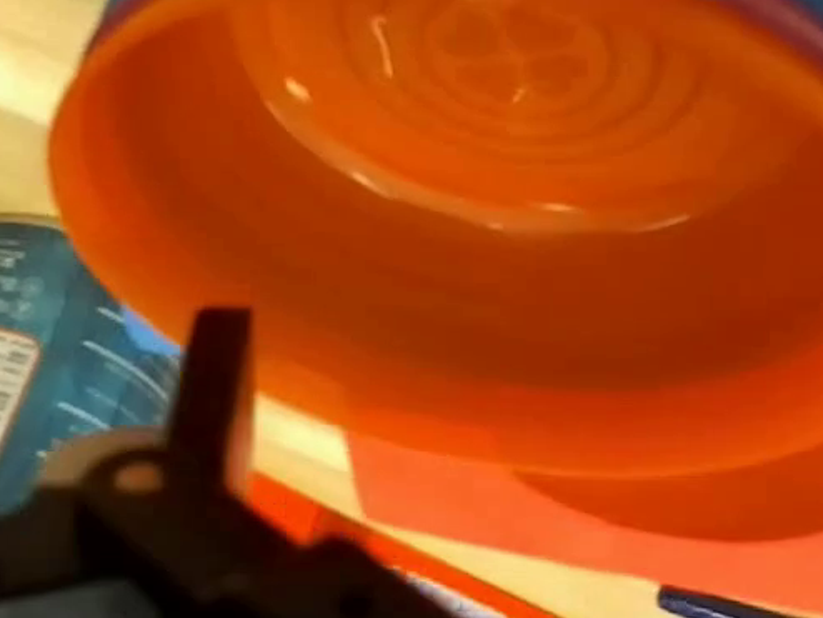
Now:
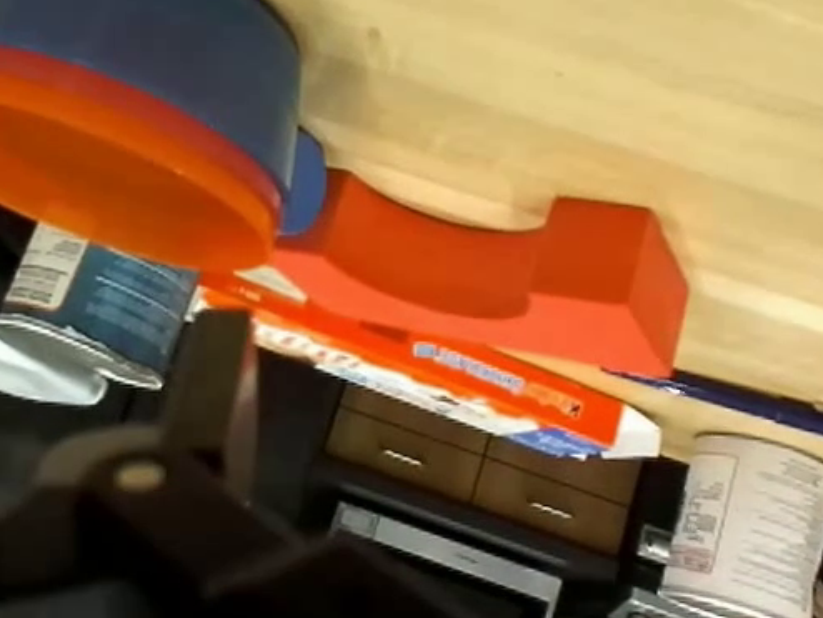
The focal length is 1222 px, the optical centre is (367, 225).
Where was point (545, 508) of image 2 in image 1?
out of view
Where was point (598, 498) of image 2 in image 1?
out of view
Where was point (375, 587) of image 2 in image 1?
on the gripper
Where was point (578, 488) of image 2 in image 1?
out of view
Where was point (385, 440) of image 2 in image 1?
out of view
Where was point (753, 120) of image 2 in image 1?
out of view
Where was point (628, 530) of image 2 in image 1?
out of view
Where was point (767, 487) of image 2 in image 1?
out of view
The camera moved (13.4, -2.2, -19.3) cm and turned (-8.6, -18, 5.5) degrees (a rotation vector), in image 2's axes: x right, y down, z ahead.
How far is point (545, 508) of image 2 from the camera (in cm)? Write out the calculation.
In image 1: out of view, so can't triangulate
Depth ~ 287.7 cm
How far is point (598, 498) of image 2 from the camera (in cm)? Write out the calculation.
In image 1: out of view, so can't triangulate
Depth ~ 289.5 cm
